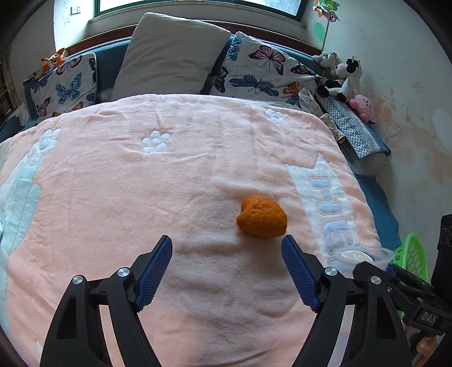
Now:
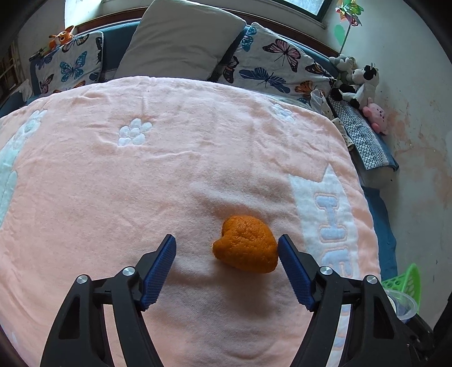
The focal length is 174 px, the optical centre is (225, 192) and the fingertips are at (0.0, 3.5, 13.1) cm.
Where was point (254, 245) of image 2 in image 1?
[267, 213]
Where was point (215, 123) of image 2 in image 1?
[222, 130]
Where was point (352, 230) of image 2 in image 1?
[346, 204]
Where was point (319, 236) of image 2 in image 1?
[318, 210]
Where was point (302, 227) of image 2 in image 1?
[303, 204]
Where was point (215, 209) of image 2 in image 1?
[234, 193]
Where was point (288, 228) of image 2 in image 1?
[292, 204]
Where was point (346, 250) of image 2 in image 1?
[343, 221]
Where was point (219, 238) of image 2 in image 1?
[240, 214]
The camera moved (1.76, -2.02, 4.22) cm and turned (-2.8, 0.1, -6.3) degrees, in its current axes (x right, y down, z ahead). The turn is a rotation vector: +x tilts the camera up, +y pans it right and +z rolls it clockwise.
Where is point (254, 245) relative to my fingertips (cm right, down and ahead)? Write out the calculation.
Same point in image 1: (267, 213)
Lens distortion: small
With the camera's turn undone = (267, 213) rotated by (2.8, -0.1, 6.3) degrees = (264, 209)
Parallax in y = 209 - 245 = -36 px
Pixels from centre = 209 - 192 = 17 px
Depth = (focal length * move down - pixels from centre * move ahead) / parallax = (174 * (-2.02) - 17 * 4.22) / (-36) = (-351.48 - 71.74) / (-36) = -423.22 / (-36) = 11.8 cm
Right of the camera ~ 2.0 cm
Down from the camera ~ 3.8 cm
Offset = (right, down, depth) - fingertips = (2.0, 3.8, 11.8) - (0.0, 3.5, 13.1) = (2.0, 0.3, -1.3) cm
Between the fingers? maybe
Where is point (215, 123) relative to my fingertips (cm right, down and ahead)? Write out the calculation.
Same point in image 1: (222, 130)
Lens distortion: small
With the camera's turn undone = (222, 130) rotated by (2.8, -0.1, 6.3) degrees = (229, 120)
Parallax in x = 229 - 215 = 14 px
Pixels from centre = 229 - 225 = 4 px
Depth = (focal length * move right - pixels from centre * move ahead) / parallax = (174 * 1.76 - 4 * 4.22) / 14 = (306.24 - 16.88) / 14 = 289.36 / 14 = 20.7 cm
Right of the camera ~ -1.3 cm
Down from the camera ~ -8.6 cm
Offset = (right, down, depth) - fingertips = (-1.3, -8.6, 20.7) - (0.0, 3.5, 13.1) = (-1.3, -12.1, 7.6) cm
Between the fingers? no
